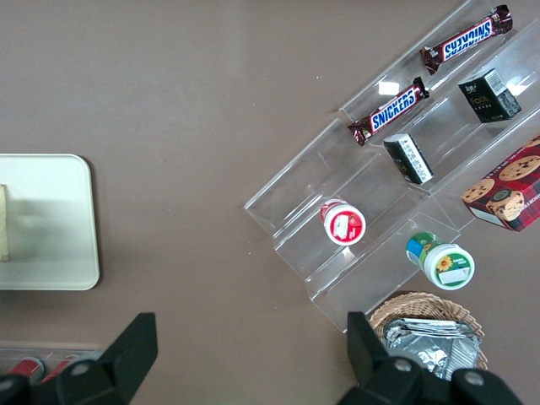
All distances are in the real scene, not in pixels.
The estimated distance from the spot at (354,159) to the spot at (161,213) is 14.2 inches.
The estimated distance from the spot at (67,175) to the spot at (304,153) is 16.6 inches.
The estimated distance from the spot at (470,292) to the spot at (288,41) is 21.9 inches.
